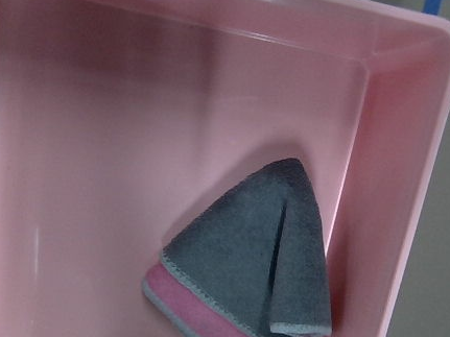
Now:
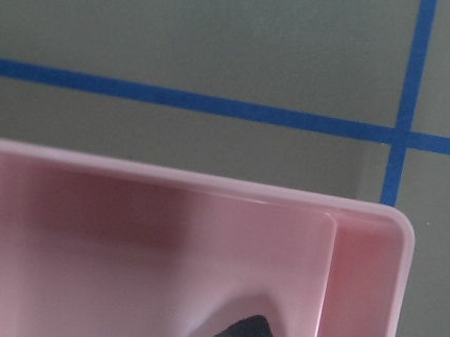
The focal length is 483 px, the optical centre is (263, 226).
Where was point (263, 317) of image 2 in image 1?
[296, 159]
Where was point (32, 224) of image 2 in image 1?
[65, 59]
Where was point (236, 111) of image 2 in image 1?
out of view
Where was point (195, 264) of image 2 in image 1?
[228, 108]
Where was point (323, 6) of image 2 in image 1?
out of view
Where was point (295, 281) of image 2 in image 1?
[325, 129]
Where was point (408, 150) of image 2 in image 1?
[444, 0]
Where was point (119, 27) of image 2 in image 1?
out of view
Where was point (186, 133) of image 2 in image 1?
out of view
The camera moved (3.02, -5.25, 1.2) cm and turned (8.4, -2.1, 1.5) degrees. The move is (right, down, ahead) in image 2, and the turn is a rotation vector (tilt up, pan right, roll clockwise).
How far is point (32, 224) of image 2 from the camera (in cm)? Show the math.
Same point in image 1: (65, 59)
Lens distortion: small
Corrected for the turn = (65, 59) rotated by (-8.4, 2.1, -1.5) degrees = (89, 141)
Disparity in y = 141 - 224 = -83 px
Pixels from centre = 141 - 226 = -85 px
Depth = (focal length * move down - pixels from centre * move ahead) / disparity = (483 * (-5.25) - (-85) * 1.2) / (-83) = (-2535.75 - (-102)) / (-83) = -2433.75 / (-83) = 29.3 cm
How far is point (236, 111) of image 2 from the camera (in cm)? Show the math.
Same point in image 1: out of view, so can't triangulate
Depth: about 29.5 cm
